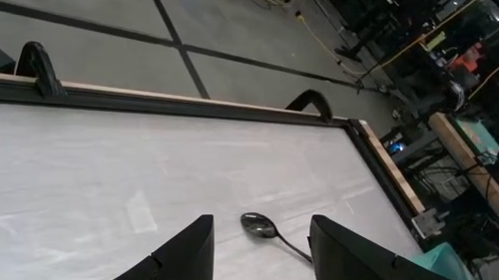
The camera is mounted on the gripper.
how far from the black spoon at (256, 224) are the gripper tips right now
Tell me briefly.
Answer:
About 34.9 centimetres straight-line.
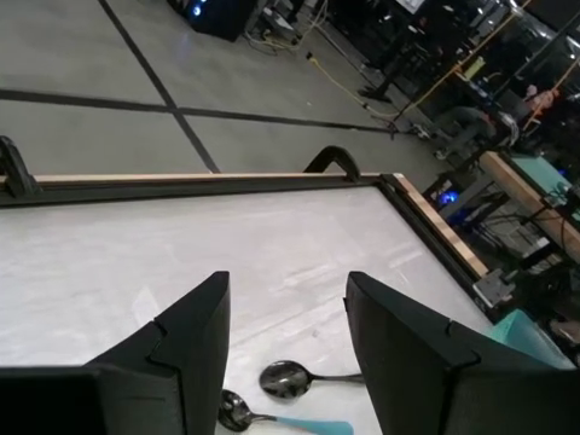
how far from the black spoon at (288, 380) are the gripper tips right now
Tell me briefly.
Answer:
About 32.4 centimetres straight-line.
